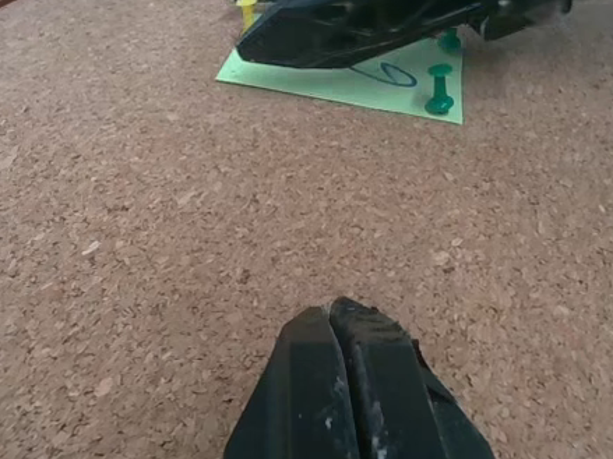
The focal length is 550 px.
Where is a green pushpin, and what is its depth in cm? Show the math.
Position in the image: (441, 102)
Endpoints: (439, 64), (439, 115)
Span in pixels = 115 - 64 = 51 px
Actual span ≈ 1.5 cm
Depth = focal length × actual span / span in pixels = 550 × 1.5 / 51 = 16.2 cm
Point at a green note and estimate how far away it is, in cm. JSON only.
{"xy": [394, 81], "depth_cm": 17.5}
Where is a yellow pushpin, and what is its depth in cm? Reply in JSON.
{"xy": [246, 2], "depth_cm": 18.2}
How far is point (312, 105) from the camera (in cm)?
16.5
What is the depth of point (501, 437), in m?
0.097
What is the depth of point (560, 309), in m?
0.117
